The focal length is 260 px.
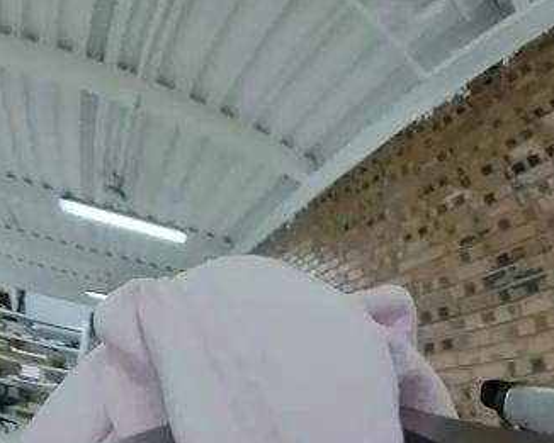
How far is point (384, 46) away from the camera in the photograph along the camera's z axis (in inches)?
54.17

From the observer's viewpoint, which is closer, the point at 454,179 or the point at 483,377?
the point at 483,377

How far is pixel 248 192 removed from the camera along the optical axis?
2.650 meters

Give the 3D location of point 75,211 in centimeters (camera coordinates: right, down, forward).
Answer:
(-188.3, -15.2, 215.0)

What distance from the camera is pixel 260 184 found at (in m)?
2.538

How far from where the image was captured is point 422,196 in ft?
3.596

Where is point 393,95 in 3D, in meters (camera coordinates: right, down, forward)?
(0.778, -0.898, 1.630)

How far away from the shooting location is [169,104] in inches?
65.74

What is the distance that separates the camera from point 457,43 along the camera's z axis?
4.025 feet

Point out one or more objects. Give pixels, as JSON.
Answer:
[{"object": "cloth", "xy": [274, 396]}]

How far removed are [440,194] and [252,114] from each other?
1.427 metres

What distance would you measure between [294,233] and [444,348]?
1.386m

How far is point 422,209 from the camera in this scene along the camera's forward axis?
106.9cm

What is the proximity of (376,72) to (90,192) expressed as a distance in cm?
301.7

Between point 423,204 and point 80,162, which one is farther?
point 80,162

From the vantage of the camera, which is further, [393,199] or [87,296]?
[87,296]

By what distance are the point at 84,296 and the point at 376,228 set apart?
234.88 inches

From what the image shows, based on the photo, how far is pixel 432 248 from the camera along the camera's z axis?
37.81 inches
